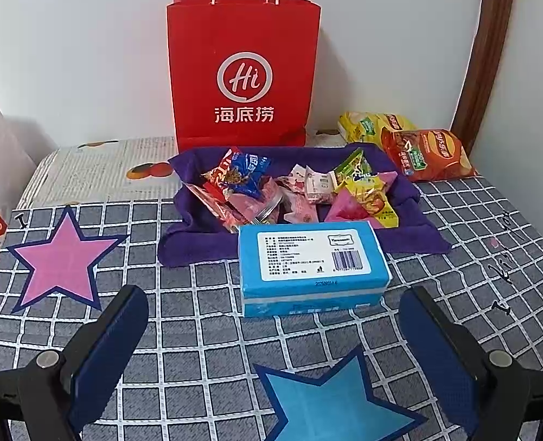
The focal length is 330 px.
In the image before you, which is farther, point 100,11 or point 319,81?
point 319,81

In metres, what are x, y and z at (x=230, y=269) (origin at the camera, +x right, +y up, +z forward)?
(-0.049, -0.060, 0.400)

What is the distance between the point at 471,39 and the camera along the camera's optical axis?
612mm

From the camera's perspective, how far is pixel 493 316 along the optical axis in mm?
350

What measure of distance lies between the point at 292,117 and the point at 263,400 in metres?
0.428

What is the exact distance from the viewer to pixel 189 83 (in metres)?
0.464

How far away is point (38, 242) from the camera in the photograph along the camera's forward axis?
1.284 feet

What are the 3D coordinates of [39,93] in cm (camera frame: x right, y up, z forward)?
(-45.6, 23.9, 50.1)

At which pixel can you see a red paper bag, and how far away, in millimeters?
[244, 70], 463 millimeters

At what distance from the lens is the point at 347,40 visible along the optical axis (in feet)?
1.898

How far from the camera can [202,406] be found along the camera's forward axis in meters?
0.269

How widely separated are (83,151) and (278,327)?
0.505 metres

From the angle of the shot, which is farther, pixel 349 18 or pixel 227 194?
pixel 349 18

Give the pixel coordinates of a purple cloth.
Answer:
(193, 244)

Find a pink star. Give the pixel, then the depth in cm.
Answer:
[60,260], 37.9 cm

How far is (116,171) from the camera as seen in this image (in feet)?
1.757

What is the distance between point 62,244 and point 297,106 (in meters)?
0.421

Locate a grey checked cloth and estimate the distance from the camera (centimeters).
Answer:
(470,233), 46.5 centimeters

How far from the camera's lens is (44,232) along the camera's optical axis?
405 mm

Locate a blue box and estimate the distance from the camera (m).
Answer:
(312, 266), 0.337 m

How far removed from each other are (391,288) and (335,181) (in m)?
0.187

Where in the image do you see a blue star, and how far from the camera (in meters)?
(329, 423), 0.263 meters

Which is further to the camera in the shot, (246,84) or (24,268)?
(246,84)
